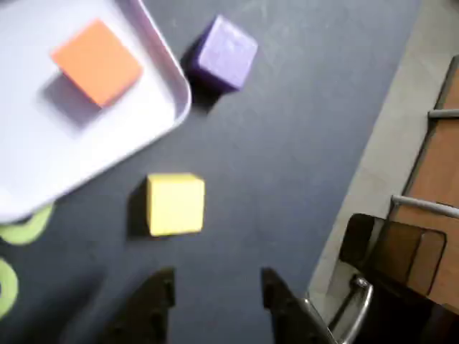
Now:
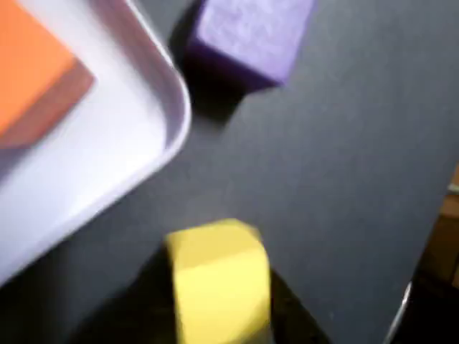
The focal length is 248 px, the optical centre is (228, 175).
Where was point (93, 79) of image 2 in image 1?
[140, 77]
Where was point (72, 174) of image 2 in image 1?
[119, 130]
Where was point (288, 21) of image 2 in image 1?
[244, 58]
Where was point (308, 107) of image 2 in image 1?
[258, 106]
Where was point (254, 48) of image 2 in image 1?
[225, 70]
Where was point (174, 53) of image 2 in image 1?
[182, 67]
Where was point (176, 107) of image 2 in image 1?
[181, 98]
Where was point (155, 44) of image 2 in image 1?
[175, 63]
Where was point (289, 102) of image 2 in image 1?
[247, 102]
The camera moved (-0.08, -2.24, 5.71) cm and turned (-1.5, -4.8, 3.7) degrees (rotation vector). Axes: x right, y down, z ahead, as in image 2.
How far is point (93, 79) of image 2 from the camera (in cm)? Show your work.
In image 1: (140, 77)
Lens distortion: small
Corrected for the turn = (140, 77) rotated by (1.5, 4.8, -3.7) degrees = (156, 77)
Shift in x = 156 - 93 = 63 px
Pixels from centre = 156 - 228 = -72 px
Depth = (focal length · move right - pixels from centre · move ahead) / shift = (248 · (-0.08) - (-72) · 5.71) / 63 = (-19.84 - (-411.12)) / 63 = 391.28 / 63 = 6.2 cm
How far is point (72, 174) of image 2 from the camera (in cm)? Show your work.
In image 1: (119, 130)
Lens distortion: small
Corrected for the turn = (119, 130) rotated by (1.5, 4.8, -3.7) degrees = (140, 131)
Shift in x = 140 - 72 = 68 px
Pixels from centre = 140 - 228 = -88 px
Depth = (focal length · move right - pixels from centre · move ahead) / shift = (248 · (-0.08) - (-88) · 5.71) / 68 = (-19.84 - (-502.48)) / 68 = 482.64 / 68 = 7.1 cm
